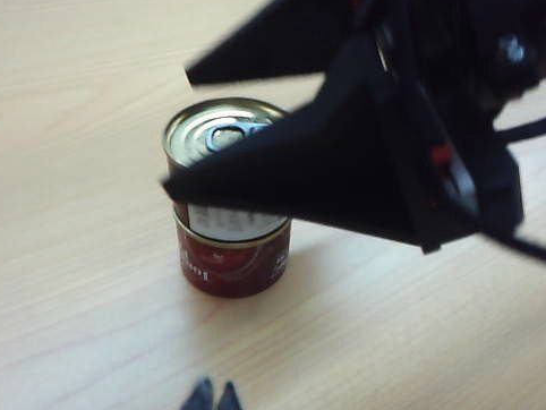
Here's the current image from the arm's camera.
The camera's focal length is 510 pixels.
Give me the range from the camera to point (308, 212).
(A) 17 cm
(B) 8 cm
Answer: A
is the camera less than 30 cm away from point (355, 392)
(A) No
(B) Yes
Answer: B
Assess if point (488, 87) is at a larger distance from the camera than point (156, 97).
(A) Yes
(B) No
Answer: B
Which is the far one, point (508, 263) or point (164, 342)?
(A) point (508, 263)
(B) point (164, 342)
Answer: A
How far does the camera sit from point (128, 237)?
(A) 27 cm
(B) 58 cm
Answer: A
